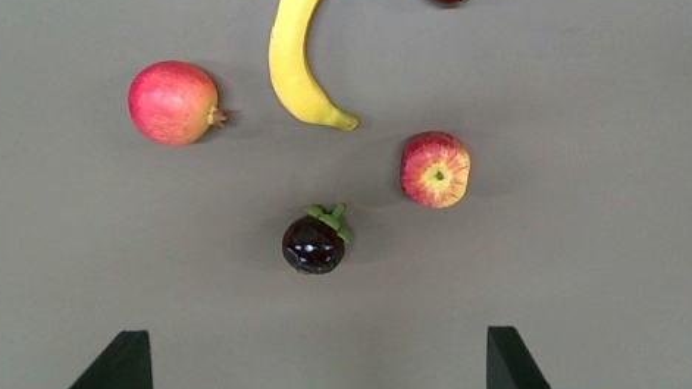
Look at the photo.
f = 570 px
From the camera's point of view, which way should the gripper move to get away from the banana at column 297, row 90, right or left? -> Right
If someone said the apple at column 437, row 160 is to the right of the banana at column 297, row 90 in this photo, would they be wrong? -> No
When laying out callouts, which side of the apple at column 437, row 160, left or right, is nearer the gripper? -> Left
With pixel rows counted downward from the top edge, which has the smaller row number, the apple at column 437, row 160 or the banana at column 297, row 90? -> The banana
